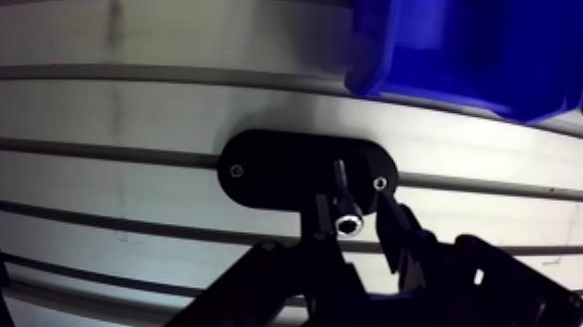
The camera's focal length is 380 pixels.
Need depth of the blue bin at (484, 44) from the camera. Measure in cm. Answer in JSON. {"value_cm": 19.5}
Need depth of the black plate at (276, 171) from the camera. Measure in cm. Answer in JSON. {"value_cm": 21.0}
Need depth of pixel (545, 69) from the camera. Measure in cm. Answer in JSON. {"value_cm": 15.5}
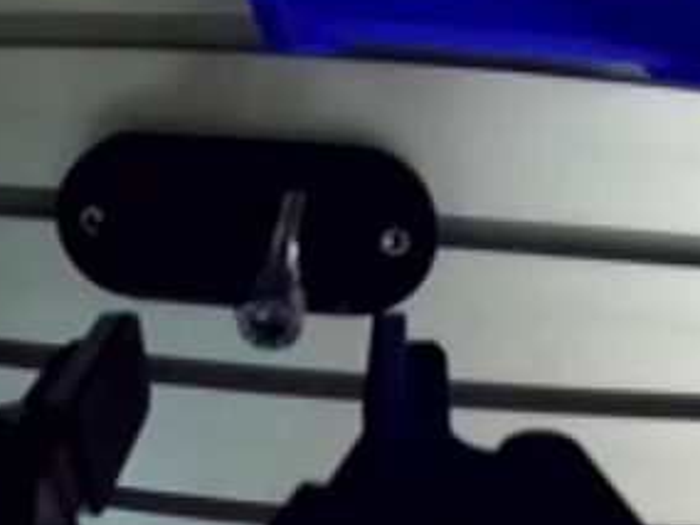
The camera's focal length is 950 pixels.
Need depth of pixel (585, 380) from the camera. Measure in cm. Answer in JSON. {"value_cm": 26.9}
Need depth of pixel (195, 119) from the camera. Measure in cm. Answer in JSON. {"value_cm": 25.0}
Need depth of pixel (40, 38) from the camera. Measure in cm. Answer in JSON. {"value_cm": 25.1}
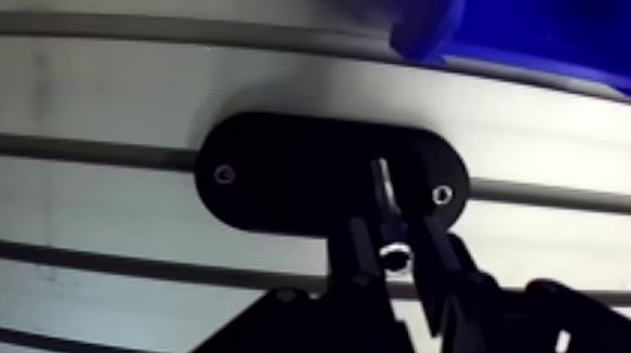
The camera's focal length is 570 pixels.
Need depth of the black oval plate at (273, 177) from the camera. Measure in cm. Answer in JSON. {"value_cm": 20.8}
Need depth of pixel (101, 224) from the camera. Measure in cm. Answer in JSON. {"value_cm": 22.3}
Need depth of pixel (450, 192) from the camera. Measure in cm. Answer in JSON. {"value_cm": 21.6}
